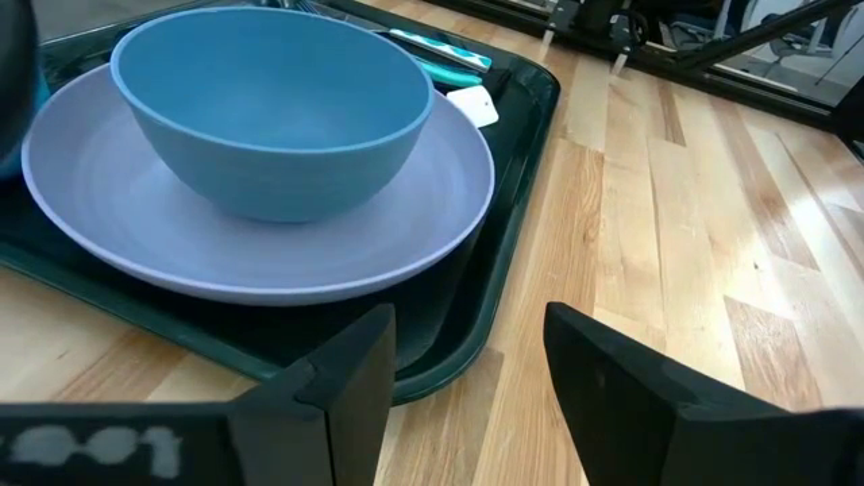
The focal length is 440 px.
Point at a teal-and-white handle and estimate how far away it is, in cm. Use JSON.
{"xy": [454, 53], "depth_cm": 46.1}
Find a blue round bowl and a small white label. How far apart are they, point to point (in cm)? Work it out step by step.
Blue round bowl: at (280, 100), depth ≈ 28.8 cm
Small white label: at (473, 100), depth ≈ 38.6 cm
Difference across the image ≈ 14.0 cm
Depth difference = 38.6 - 28.8 = 9.8 cm
Total distance = √(difference across the image² + depth difference²) = √(14.0² + 9.8²) = 17.1 cm
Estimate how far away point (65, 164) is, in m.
0.217
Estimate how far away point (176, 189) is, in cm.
24.6
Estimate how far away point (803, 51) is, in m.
0.606
